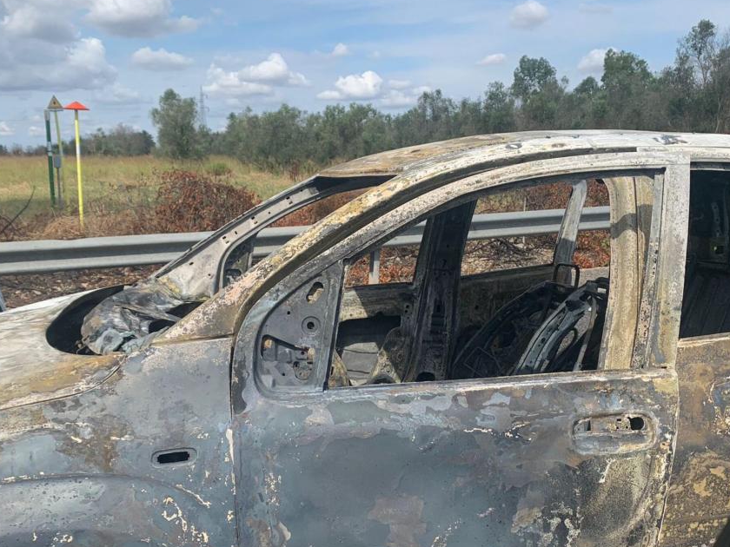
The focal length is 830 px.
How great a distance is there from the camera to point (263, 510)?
2.31 m

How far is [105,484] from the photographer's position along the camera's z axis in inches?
89.7

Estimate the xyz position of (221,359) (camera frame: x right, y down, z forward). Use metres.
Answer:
(-0.42, 0.25, 2.38)

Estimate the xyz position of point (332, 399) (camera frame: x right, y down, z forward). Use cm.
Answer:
(-9, 37, 239)

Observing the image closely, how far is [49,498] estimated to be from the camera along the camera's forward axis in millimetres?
2255

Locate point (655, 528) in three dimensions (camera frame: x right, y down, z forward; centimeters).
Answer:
(88, 77, 250)

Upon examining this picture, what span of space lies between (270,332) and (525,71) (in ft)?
82.8

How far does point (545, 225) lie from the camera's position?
9022 mm

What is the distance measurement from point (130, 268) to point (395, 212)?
678 centimetres

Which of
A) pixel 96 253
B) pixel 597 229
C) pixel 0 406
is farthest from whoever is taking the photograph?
pixel 597 229

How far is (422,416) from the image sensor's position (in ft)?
7.80

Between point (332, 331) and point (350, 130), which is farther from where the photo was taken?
point (350, 130)

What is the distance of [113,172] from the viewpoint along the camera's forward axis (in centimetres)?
2080

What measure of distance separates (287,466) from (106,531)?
530 millimetres

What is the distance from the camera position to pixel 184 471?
2302mm

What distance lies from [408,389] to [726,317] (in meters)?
2.18

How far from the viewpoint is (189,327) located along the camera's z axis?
243 centimetres

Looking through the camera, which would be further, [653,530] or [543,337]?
[543,337]

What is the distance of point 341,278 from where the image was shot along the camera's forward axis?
2.49 metres

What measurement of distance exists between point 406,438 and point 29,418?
1.07 meters

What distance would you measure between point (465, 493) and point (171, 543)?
846 millimetres

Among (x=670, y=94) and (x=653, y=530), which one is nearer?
(x=653, y=530)

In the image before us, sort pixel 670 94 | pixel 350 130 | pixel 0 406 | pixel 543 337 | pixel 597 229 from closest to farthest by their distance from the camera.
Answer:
1. pixel 0 406
2. pixel 543 337
3. pixel 597 229
4. pixel 670 94
5. pixel 350 130
